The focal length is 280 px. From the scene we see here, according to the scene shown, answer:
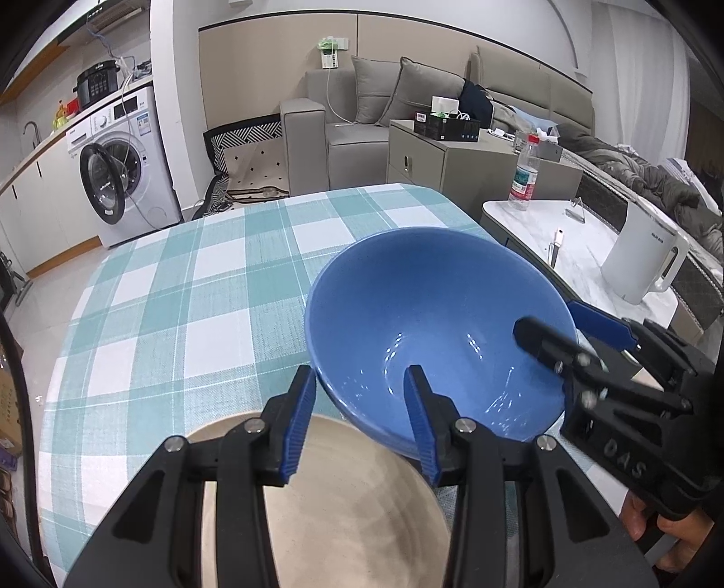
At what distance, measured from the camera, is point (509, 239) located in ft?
1.956

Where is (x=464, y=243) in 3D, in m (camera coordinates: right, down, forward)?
(0.080, -0.045, 0.201)

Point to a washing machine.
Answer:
(121, 167)

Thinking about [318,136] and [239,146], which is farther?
[239,146]

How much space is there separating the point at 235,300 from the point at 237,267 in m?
0.062

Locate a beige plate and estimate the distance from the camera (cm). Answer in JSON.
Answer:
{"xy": [326, 506], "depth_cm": 14.9}

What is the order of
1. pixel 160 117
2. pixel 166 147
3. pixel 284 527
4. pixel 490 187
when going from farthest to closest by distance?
1. pixel 166 147
2. pixel 160 117
3. pixel 490 187
4. pixel 284 527

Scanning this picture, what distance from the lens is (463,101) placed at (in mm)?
1187

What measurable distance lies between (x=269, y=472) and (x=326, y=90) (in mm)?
1875

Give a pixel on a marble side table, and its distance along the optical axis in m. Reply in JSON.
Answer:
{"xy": [583, 253], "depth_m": 0.547}

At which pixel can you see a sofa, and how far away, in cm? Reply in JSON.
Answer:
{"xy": [362, 113], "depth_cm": 139.7}

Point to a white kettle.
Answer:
(647, 258)

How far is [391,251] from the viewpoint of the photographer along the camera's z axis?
202 mm

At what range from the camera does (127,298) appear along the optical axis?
0.954 feet

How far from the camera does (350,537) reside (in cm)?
13.3

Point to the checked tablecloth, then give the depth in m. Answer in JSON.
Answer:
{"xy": [190, 289], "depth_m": 0.304}

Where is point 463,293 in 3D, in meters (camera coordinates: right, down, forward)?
(0.081, -0.006, 0.209)

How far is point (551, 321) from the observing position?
0.154 meters

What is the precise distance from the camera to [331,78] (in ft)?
4.256

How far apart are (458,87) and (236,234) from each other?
153.6 cm

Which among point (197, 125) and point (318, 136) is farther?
point (197, 125)

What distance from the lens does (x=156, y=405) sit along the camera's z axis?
195 mm

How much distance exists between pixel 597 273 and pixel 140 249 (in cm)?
97.3
